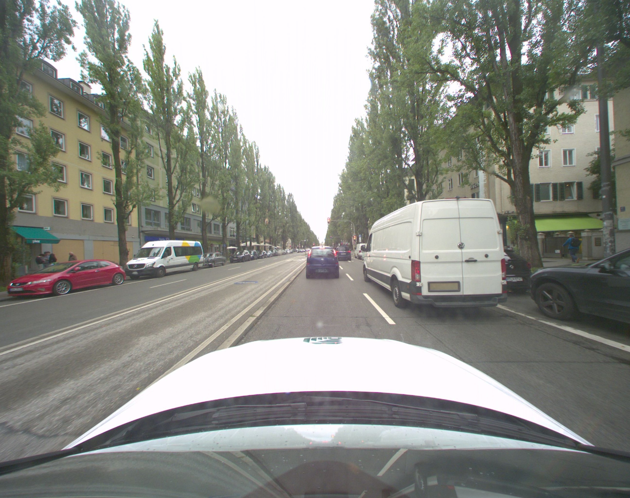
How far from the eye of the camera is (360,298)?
684 cm

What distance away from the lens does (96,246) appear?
23148 millimetres

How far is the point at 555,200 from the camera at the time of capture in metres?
21.5

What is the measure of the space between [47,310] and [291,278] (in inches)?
310

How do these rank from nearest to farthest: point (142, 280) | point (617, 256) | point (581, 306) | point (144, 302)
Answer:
point (617, 256) < point (581, 306) < point (144, 302) < point (142, 280)

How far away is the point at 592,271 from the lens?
4110 mm

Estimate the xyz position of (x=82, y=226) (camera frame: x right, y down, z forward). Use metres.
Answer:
(-22.06, -1.94, 21.90)

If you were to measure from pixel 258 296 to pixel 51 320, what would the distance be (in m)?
4.81

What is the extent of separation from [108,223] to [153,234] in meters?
6.36

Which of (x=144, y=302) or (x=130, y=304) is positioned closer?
(x=144, y=302)

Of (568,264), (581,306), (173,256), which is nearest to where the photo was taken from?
(581,306)

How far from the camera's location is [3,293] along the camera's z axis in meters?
10.7

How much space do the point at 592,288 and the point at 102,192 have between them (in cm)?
3417

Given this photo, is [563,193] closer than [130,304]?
No

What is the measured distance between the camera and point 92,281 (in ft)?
37.0

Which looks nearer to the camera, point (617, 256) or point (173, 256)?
point (617, 256)

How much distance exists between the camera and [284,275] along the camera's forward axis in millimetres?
12220

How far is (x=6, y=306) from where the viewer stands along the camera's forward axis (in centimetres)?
797

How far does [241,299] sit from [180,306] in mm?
1460

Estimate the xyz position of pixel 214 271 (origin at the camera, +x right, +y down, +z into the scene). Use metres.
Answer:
(-8.07, 1.81, 18.20)

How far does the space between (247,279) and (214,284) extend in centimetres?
148

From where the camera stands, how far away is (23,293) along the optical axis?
30.4 feet

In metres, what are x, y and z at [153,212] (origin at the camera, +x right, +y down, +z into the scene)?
(-22.50, -4.65, 31.96)
